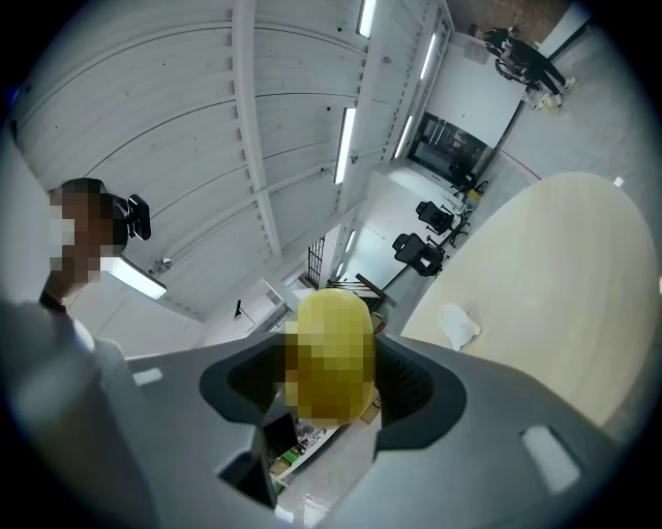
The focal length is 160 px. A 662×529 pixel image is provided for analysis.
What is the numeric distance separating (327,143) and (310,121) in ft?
1.88

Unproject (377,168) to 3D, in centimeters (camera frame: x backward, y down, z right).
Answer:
(-415.1, -268.5, 137.2)

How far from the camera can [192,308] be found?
213.9 cm

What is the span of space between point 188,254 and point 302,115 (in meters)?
2.34

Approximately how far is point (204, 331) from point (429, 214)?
557.8 cm

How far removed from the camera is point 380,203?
15.027 ft

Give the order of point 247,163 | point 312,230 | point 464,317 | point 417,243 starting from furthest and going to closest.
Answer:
1. point 312,230
2. point 417,243
3. point 247,163
4. point 464,317

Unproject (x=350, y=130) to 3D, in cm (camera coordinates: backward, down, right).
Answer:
(-185.4, -184.2, 28.0)

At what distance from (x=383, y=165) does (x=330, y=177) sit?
249.4 centimetres

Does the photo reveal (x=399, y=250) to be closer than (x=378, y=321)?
Yes

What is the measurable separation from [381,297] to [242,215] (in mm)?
4751

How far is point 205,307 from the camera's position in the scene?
2.39m

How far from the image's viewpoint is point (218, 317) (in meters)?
2.45

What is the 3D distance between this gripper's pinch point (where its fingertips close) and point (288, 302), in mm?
2625

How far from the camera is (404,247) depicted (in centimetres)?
234.1

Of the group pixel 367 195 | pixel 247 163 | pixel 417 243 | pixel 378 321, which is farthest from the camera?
pixel 367 195

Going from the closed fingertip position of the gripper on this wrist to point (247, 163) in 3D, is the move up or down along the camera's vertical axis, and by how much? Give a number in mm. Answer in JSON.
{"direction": "up", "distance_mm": 1187}

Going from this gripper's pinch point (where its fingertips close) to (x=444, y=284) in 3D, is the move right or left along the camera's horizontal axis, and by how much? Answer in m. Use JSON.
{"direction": "right", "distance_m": 0.624}

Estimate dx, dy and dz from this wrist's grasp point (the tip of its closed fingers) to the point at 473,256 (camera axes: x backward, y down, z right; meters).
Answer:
(-0.495, -0.067, 0.694)

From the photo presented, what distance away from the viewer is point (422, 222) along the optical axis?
157.83 inches

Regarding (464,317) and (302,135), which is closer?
(464,317)

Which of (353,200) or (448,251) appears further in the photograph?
(353,200)

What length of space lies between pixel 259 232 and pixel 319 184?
147.4 centimetres

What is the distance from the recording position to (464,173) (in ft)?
9.39

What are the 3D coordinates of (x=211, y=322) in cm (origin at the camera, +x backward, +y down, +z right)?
(-238.9, 117.9, -221.3)

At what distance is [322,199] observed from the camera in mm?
3340

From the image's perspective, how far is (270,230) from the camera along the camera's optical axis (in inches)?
95.45
